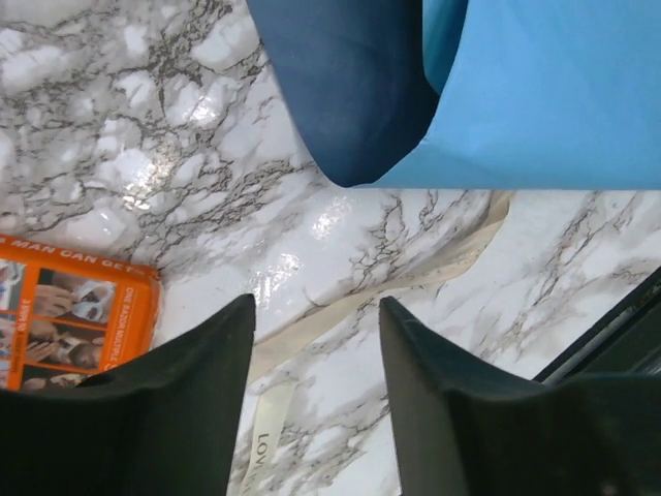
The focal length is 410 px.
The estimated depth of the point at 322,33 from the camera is 23cm.
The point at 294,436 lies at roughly 33cm from the camera.
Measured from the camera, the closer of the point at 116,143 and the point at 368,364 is the point at 116,143.
